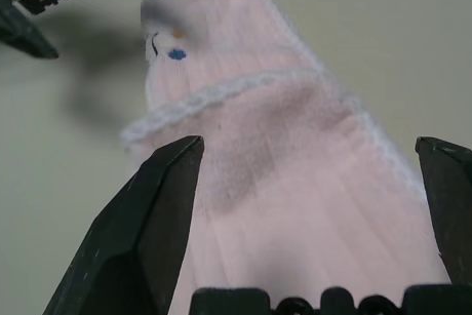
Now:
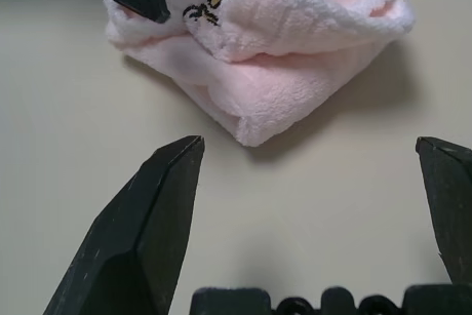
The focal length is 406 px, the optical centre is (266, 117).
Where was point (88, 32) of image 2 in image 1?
[60, 188]
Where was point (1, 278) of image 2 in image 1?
out of view
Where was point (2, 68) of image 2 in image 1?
out of view
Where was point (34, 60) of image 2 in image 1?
out of view
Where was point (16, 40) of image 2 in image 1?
out of view
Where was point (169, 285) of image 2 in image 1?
on the gripper
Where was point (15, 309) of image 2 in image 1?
out of view
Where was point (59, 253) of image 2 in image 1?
out of view
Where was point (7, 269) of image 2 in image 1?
out of view
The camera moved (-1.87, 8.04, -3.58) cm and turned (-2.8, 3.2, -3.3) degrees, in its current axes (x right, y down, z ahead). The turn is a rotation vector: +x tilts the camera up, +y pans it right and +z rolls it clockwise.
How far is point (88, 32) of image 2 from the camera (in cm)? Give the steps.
Match in image 1: (60, 188)
Lens distortion: small
With the camera's turn undone = (60, 188) rotated by (2.8, -3.2, 3.3) degrees = (29, 157)
Parallax in y = 157 - 32 = 125 px
Pixels from centre = 157 - 117 = 40 px
Depth = (focal length * move down - pixels from centre * move ahead) / parallax = (406 * 8.04 - 40 * (-3.58)) / 125 = (3264.24 - (-143.2)) / 125 = 3407.44 / 125 = 27.3 cm
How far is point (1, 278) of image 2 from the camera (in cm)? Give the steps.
Match in image 1: out of view, so can't triangulate
Estimated depth ~ 16.4 cm
